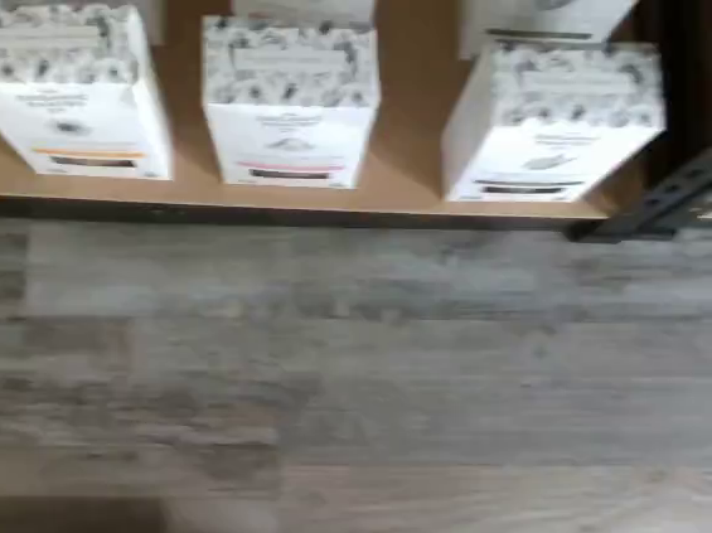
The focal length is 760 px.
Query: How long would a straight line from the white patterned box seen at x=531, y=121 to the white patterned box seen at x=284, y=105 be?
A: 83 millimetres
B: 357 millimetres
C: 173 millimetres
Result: C
